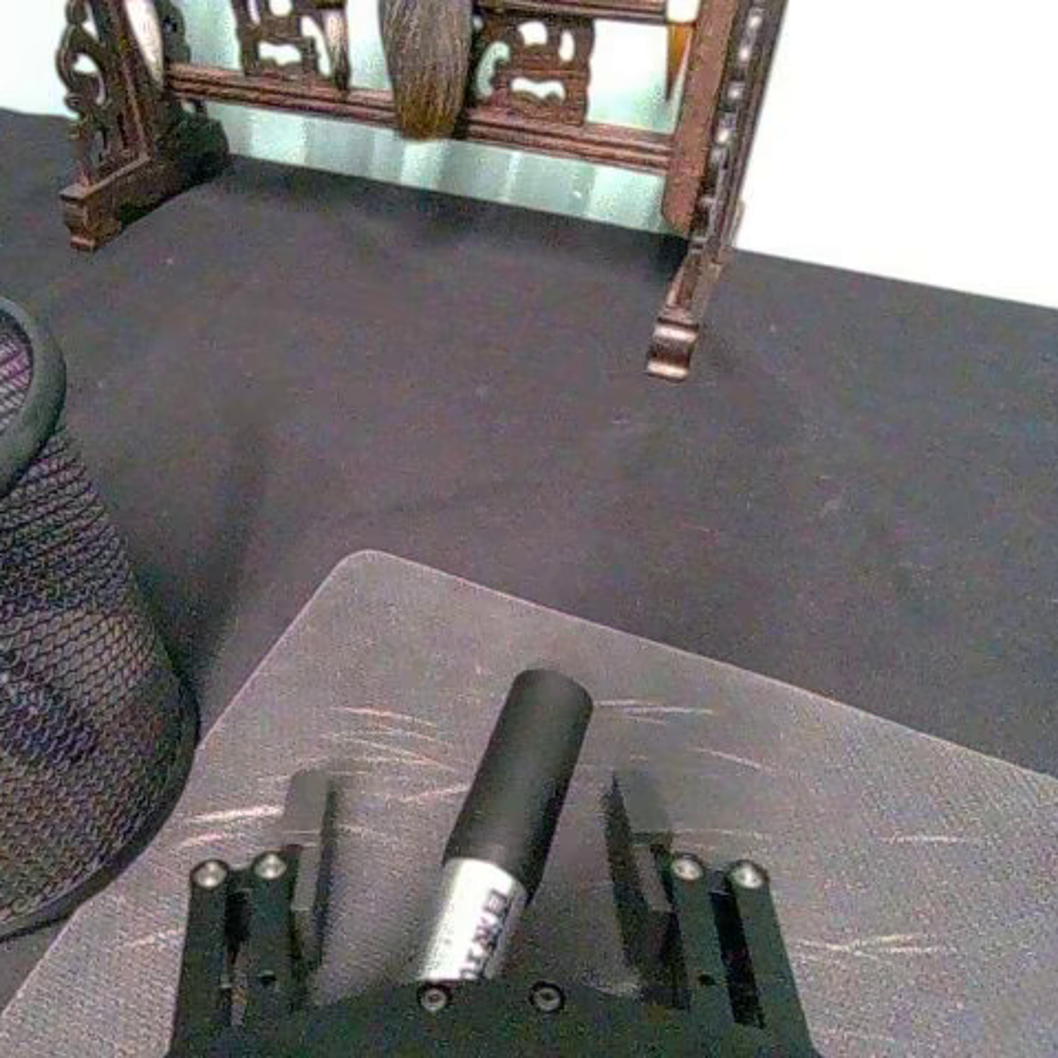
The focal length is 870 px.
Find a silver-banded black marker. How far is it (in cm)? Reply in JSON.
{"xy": [497, 849], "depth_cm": 16.3}
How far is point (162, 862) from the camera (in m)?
0.179
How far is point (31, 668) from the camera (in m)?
0.142
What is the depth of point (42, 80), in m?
0.470
